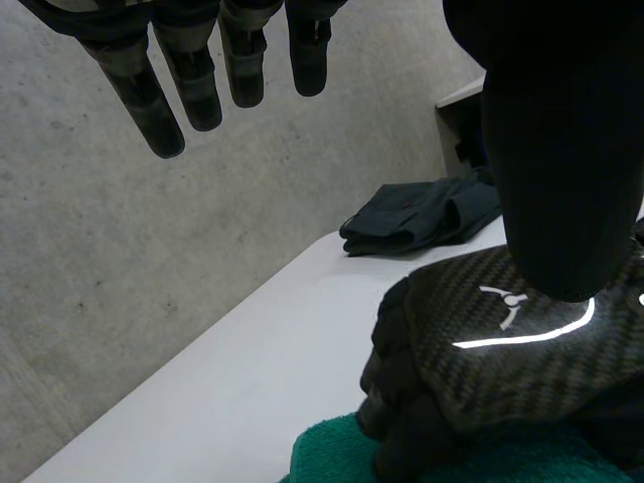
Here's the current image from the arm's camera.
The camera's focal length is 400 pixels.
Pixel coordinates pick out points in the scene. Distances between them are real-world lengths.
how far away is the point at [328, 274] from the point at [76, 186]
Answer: It comes to 41.9 cm.
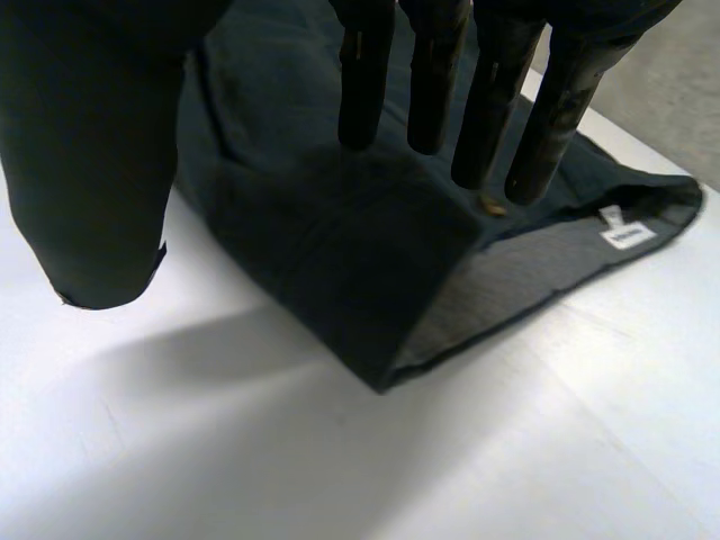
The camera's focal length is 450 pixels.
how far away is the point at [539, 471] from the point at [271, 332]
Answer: It comes to 10.6 cm.
